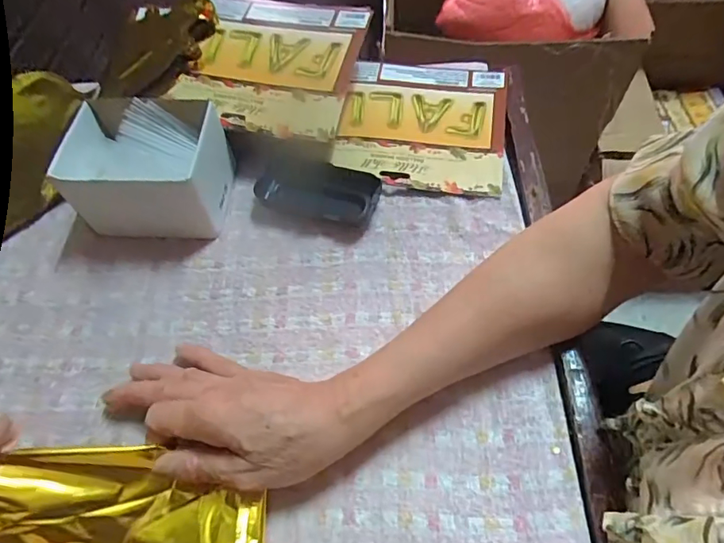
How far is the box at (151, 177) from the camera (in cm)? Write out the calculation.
Edge pixels: (46, 171), (234, 171)
Actual size ≈ 16.8 cm
Size in the image = 234 − 46 = 188 px
Focal length ≈ 490 px
Distance = focal length × actual size ÷ size in the image = 490 × 16.8 ÷ 188 = 43.8 cm
